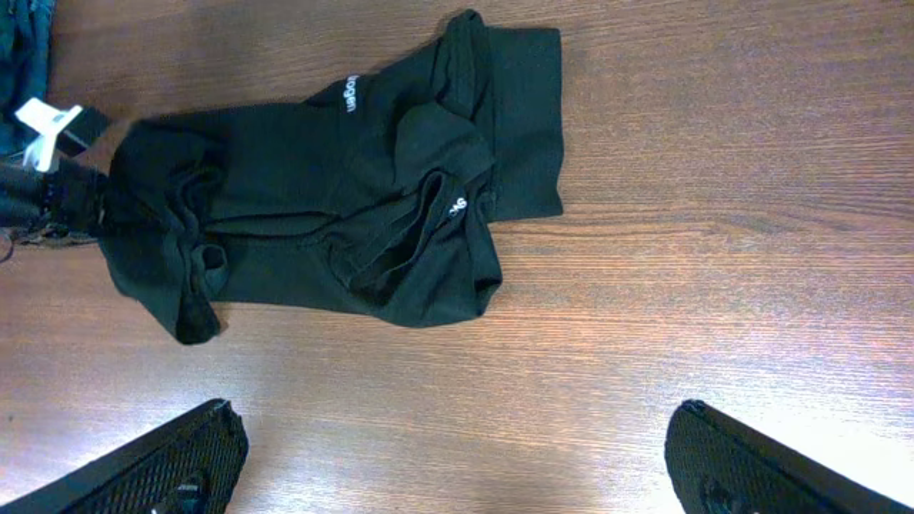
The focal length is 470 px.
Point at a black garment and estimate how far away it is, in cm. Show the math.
Location: (319, 202)
Edges: (117, 284), (561, 134)
Apparent size = √((561 - 117)² + (284 - 134)²) = 469 px
Physical size ≈ 44.4 cm
Depth = focal length · physical size / apparent size = 470 · 44.4 / 469 = 44.5 cm
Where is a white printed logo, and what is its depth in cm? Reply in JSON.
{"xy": [353, 77], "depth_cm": 44.9}
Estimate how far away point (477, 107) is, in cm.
40.5
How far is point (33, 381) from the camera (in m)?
0.53
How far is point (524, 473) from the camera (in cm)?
39.5
